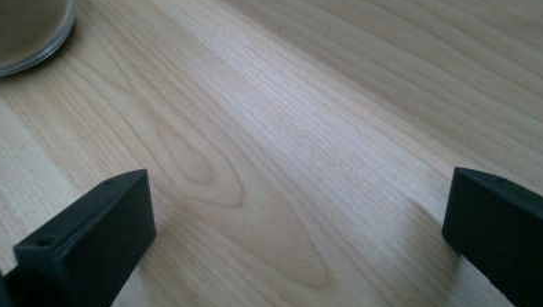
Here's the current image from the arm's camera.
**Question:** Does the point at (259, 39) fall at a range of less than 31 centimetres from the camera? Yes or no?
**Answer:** yes

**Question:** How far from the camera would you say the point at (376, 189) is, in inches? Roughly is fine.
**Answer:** 5 inches

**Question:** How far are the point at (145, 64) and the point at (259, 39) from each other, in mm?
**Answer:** 59 millimetres

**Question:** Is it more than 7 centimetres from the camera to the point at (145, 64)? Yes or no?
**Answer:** yes

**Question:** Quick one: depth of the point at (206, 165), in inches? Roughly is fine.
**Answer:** 5 inches

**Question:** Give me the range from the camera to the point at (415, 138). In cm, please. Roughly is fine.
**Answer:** 13 centimetres

